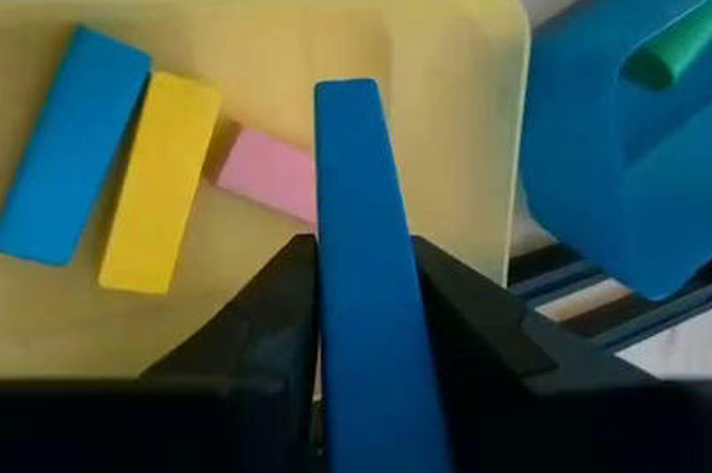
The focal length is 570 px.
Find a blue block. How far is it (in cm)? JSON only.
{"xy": [72, 141], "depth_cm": 17.6}
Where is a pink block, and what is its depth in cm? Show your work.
Position in the image: (269, 176)
Edges: (263, 203), (288, 143)
Size in the image = √((288 - 263)² + (203 - 143)²) = 65 px
Real size ≈ 2.4 cm
Depth = focal length · real size / size in the image = 570 · 2.4 / 65 = 21.0 cm
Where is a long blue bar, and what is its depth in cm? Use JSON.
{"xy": [360, 247], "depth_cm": 8.8}
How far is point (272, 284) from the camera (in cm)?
8.1
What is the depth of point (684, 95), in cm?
33.0
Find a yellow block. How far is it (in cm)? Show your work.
Position in the image: (158, 181)
Edges: (130, 292), (188, 79)
Size in the image = √((188 - 130)² + (292 - 79)²) = 221 px
Real size ≈ 7.5 cm
Depth = focal length · real size / size in the image = 570 · 7.5 / 221 = 19.3 cm
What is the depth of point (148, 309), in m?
0.219
